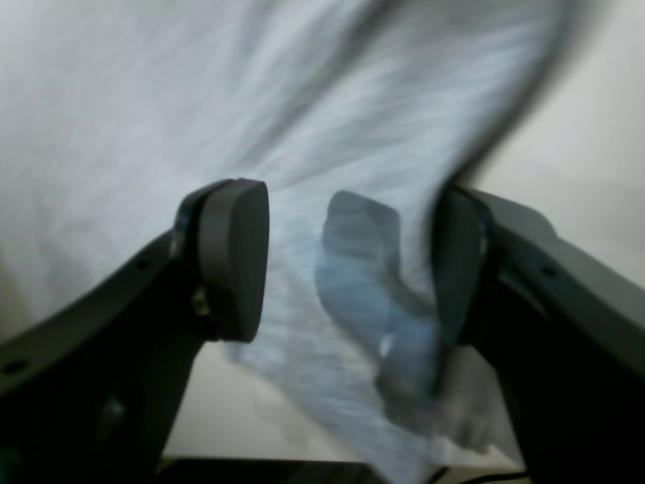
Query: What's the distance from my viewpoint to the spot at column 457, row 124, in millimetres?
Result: Roughly 107 mm.
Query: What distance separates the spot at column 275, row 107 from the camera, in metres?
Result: Looks like 0.139 m.
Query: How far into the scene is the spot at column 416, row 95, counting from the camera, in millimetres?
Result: Roughly 114 mm.
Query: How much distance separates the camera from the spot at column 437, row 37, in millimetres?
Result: 107 mm or so.
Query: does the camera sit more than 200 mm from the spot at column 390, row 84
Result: no
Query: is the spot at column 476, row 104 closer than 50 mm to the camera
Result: no
